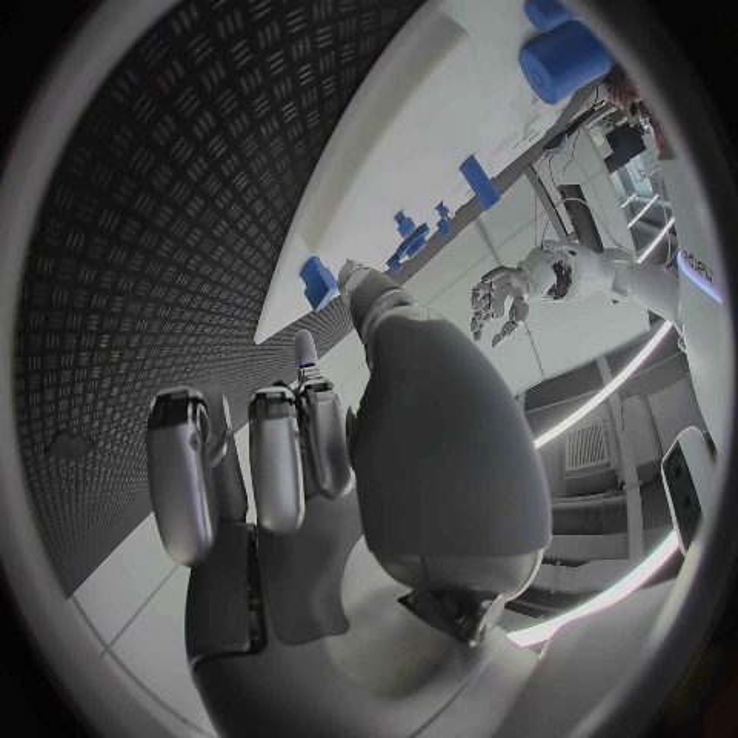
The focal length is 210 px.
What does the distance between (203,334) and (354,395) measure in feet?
6.00

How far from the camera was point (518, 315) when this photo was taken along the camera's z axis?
33.9 cm

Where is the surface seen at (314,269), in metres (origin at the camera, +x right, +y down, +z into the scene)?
(-0.034, -0.055, 0.137)

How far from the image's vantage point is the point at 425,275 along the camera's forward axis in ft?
5.19

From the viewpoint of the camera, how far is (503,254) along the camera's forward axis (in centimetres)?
118.8

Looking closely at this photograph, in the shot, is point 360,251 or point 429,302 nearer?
point 360,251

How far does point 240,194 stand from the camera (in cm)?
6.4

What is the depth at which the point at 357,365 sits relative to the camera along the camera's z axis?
1891mm

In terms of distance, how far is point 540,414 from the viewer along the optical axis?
293.4 cm

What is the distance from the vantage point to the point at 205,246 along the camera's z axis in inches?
2.69

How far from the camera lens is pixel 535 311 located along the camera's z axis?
1259mm

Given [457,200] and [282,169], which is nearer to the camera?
[282,169]

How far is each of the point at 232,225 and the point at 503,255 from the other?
5.402 feet

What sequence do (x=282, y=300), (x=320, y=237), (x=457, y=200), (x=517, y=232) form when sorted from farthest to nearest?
(x=517, y=232)
(x=457, y=200)
(x=282, y=300)
(x=320, y=237)

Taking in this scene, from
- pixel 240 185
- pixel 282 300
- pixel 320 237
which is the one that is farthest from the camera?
pixel 282 300

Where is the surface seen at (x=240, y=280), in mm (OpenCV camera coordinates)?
(-73, -42, 107)

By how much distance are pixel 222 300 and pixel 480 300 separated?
418mm

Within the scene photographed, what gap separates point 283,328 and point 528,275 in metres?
0.45

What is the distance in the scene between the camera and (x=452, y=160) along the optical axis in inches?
4.56

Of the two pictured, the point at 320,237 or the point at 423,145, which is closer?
the point at 423,145

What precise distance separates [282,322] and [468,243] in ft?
5.14

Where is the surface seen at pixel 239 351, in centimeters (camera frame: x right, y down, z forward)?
(-12.1, -1.3, 18.2)
